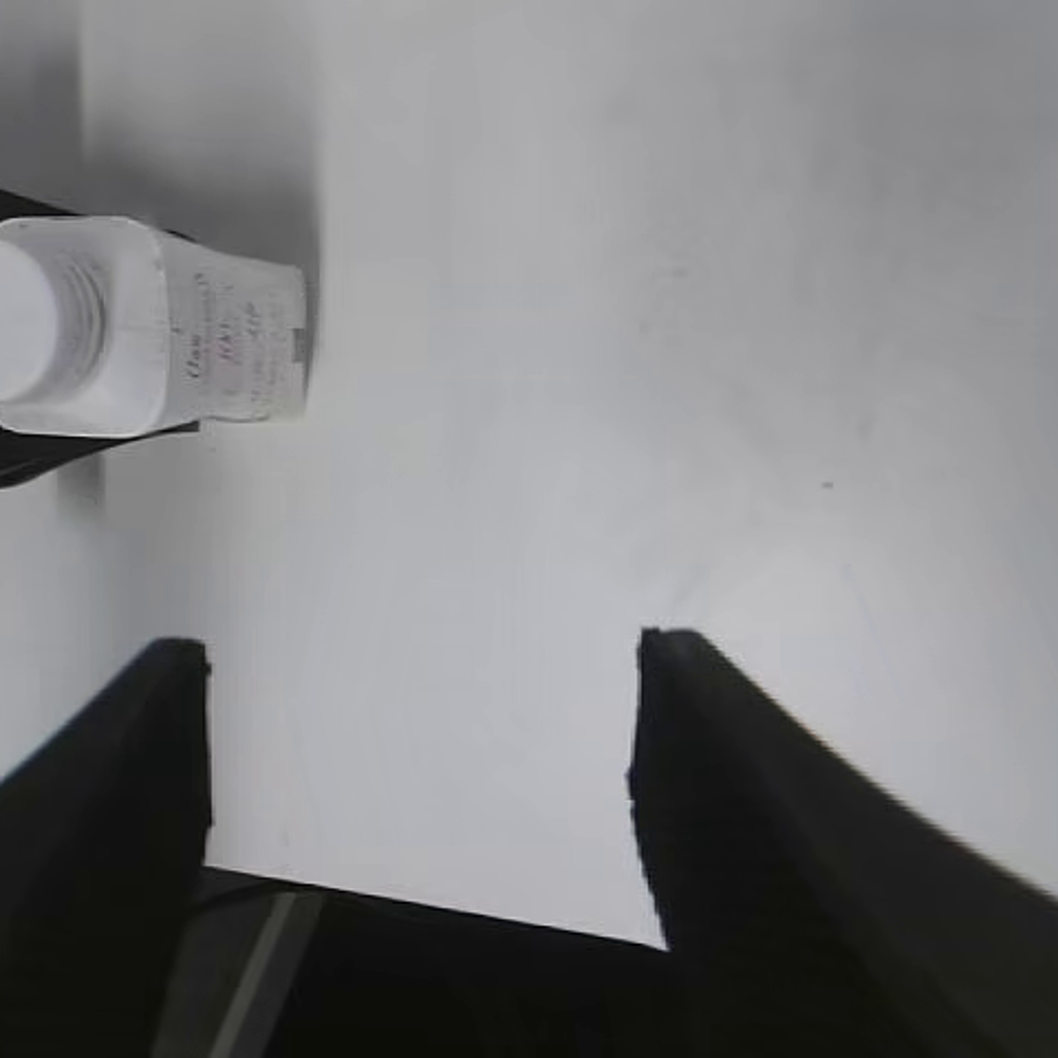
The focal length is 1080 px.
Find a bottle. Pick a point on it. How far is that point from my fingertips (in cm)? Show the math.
Where the fingertips would meet: pixel (422, 715), depth: about 12.1 cm
Bottle: pixel (153, 331), depth: about 29.0 cm
Forward = object depth - fingertip depth = 29.0 - 12.1 = 16.9 cm
Right of the fingertips: about -7.4 cm
Down from the fingertips: about -6.7 cm
Total distance = sqrt(forward^2 + right^2 + down^2) = sqrt(16.9^2 + (-7.4)^2 + (-6.7)^2) = 19.6 cm
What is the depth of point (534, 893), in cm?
35.7
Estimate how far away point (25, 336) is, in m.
0.266
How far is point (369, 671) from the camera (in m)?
0.371
